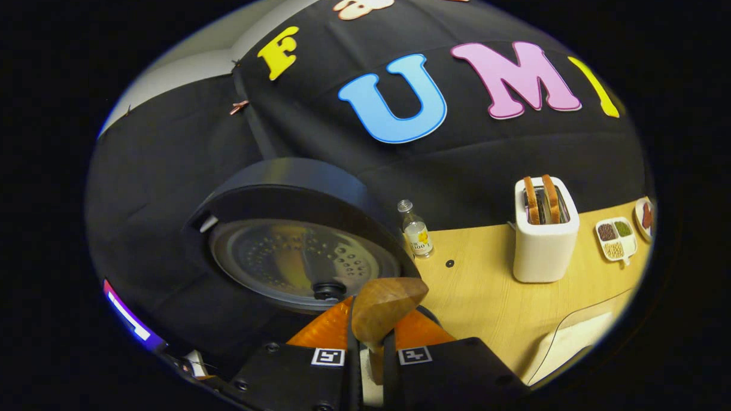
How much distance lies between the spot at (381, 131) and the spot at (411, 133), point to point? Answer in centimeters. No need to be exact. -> 10 cm
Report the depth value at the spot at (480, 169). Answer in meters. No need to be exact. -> 0.58 m
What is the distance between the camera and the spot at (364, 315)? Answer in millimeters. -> 81 mm
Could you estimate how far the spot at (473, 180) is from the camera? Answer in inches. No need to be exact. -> 24 in
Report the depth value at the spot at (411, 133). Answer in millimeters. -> 591 mm
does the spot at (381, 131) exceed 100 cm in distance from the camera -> nope
